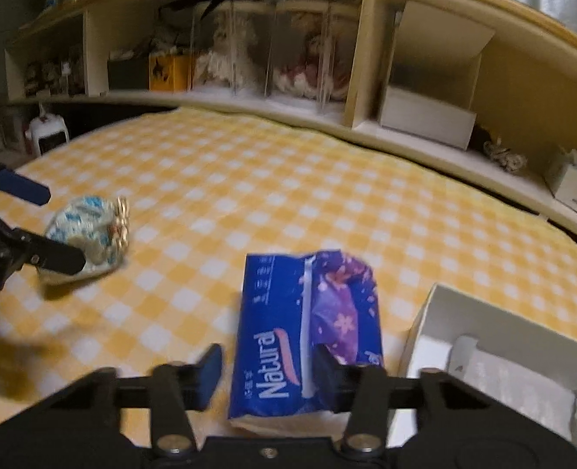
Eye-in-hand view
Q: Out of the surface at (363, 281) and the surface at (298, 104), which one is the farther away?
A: the surface at (298, 104)
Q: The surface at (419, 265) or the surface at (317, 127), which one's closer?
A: the surface at (419, 265)
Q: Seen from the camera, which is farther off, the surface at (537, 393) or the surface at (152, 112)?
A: the surface at (152, 112)
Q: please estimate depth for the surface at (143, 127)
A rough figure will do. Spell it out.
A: twenty inches
